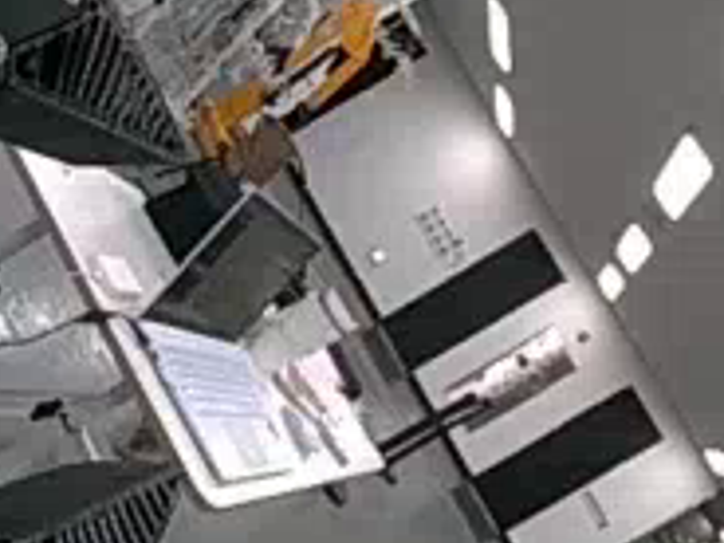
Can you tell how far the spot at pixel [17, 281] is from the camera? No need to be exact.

2.7 meters

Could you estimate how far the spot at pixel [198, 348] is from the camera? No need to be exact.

1.3 meters

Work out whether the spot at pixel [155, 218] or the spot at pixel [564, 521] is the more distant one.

the spot at pixel [564, 521]

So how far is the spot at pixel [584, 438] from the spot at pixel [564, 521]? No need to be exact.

1.0 meters

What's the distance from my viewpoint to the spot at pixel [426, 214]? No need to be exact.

9.2 meters

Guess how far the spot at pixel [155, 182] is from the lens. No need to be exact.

4.7 meters

